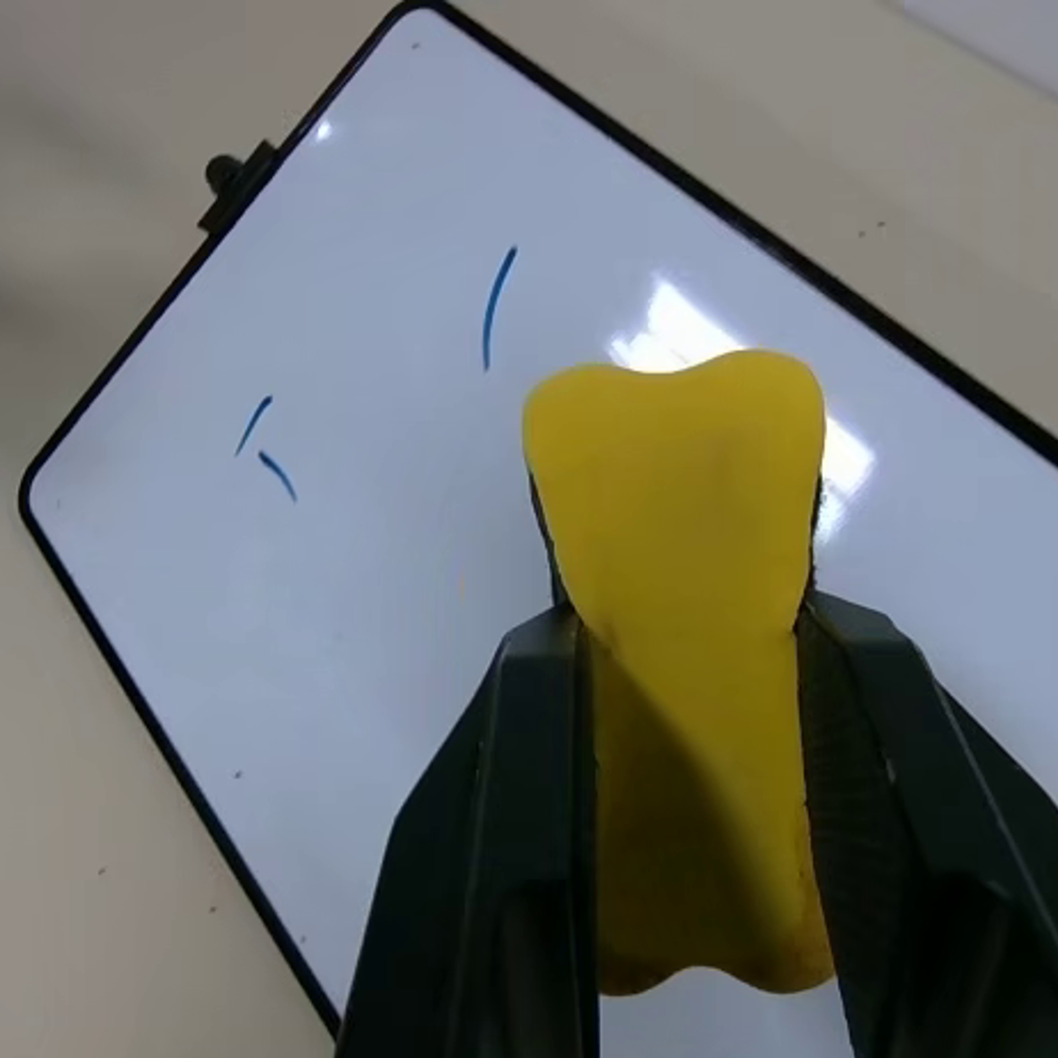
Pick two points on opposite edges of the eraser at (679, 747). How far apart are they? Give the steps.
Physical size ≈ 6.3 cm
Endpoints: (672, 371), (684, 966)
Apparent size = √((684 − 672)² + (966 − 371)²) = 595 px
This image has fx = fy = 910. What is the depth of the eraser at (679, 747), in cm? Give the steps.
Distance = focal length × physical size ÷ apparent size = 910 × 6.3 ÷ 595 = 9.6 cm
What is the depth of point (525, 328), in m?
0.227
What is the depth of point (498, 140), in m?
0.237
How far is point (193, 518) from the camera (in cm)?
25.5
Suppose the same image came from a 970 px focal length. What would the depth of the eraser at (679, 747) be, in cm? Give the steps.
Distance = focal length × physical size ÷ apparent size = 970 × 6.3 ÷ 595 = 10.3 cm
